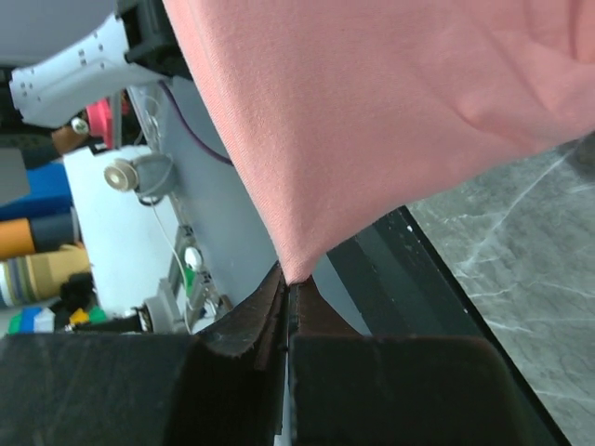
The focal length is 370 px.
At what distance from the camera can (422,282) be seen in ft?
1.025

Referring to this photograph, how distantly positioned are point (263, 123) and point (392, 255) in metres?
0.233

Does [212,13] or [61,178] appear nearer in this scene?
[212,13]

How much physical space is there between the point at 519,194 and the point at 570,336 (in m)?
0.094

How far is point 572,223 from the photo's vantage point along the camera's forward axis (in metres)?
0.214

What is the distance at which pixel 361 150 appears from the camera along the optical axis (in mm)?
142

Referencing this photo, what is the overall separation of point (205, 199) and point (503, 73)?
606 mm

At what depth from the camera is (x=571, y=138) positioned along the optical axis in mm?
197

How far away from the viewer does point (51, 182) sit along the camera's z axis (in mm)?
2530

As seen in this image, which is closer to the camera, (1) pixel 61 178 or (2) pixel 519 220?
(2) pixel 519 220

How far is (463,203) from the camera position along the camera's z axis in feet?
0.887

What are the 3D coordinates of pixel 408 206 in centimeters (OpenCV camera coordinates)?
(8.9, -1.3, 31.3)

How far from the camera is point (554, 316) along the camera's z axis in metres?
0.232

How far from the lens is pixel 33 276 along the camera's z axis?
185.6 centimetres

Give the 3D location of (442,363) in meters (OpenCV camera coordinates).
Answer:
(0.012, 0.012, 0.032)

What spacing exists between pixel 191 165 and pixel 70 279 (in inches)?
61.82

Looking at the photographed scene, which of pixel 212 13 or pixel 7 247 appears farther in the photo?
pixel 7 247

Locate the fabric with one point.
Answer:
(372, 101)
